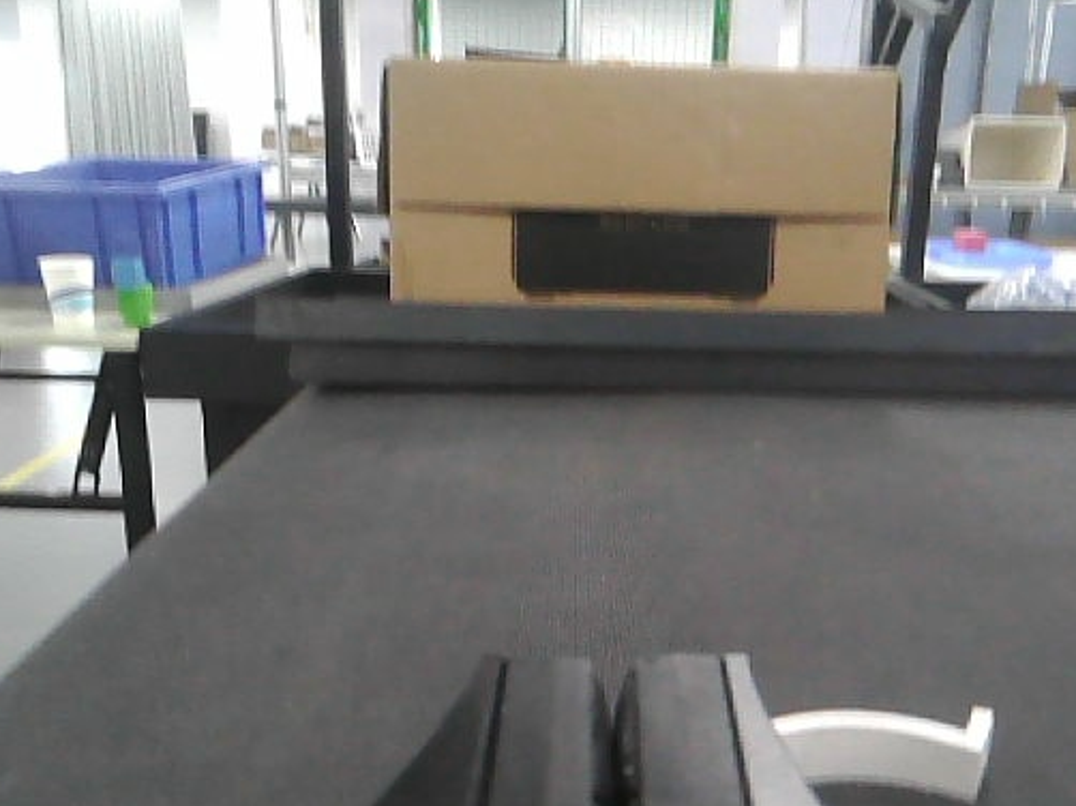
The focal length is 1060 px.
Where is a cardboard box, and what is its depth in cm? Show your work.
Position in the image: (586, 183)
Edge pixels: (390, 180), (889, 193)
Apparent size = √((889 - 390)² + (193 - 180)²) = 499 px
Real size ≈ 44.5 cm
Depth = focal length · real size / apparent size = 1060 · 44.5 / 499 = 94.5 cm
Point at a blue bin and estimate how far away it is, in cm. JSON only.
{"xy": [191, 215], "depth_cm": 151.1}
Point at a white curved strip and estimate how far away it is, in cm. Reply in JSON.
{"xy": [886, 749], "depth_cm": 40.6}
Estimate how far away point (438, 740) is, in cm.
9.6
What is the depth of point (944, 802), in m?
0.396
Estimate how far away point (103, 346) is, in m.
1.309
